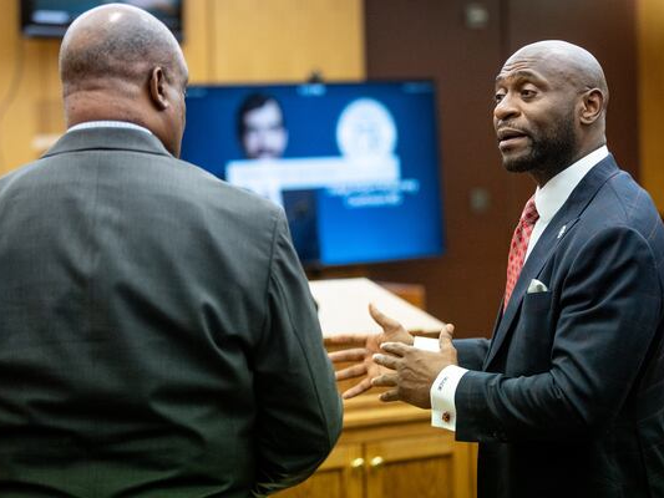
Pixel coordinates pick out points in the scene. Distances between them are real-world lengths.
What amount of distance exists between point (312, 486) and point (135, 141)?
6.44 ft

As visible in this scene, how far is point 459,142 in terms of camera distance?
12708 millimetres

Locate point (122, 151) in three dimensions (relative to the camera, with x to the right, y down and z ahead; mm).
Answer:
(-299, -140, 3197)

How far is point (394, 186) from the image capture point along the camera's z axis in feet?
37.9

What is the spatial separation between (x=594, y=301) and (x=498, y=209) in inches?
375

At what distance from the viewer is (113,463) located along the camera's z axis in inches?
121

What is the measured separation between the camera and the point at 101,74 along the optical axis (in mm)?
3271

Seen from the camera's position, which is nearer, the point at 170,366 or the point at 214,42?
the point at 170,366

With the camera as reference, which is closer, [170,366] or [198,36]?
[170,366]

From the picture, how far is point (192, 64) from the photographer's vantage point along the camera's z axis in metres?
11.1

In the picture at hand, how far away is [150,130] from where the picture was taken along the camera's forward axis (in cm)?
331

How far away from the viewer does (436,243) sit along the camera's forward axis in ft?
38.8

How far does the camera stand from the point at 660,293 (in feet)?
11.6

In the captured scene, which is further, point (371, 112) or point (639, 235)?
point (371, 112)

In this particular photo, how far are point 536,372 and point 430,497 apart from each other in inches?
63.5

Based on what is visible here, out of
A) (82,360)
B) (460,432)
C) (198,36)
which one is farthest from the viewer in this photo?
(198,36)

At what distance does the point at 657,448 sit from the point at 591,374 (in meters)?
0.30

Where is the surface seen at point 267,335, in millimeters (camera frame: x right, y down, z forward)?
(-92, 123, 3168)

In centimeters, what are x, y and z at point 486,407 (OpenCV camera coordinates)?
(25, 26, 364)

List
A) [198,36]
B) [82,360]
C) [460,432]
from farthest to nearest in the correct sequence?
[198,36] > [460,432] > [82,360]

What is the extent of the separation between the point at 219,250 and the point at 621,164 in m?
11.2

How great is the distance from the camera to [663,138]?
1440 cm

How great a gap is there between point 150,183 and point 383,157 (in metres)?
8.36
